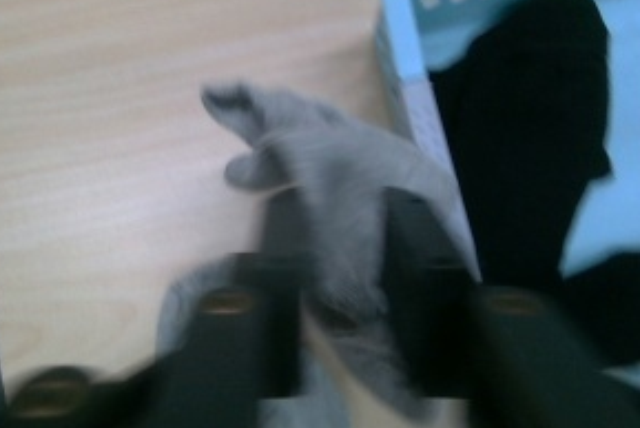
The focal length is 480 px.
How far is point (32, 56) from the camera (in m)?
0.256
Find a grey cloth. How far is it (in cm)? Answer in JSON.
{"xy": [304, 420], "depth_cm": 23.4}
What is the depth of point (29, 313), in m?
0.241
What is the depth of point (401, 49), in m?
0.178
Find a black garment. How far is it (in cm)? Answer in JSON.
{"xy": [523, 94], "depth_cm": 24.3}
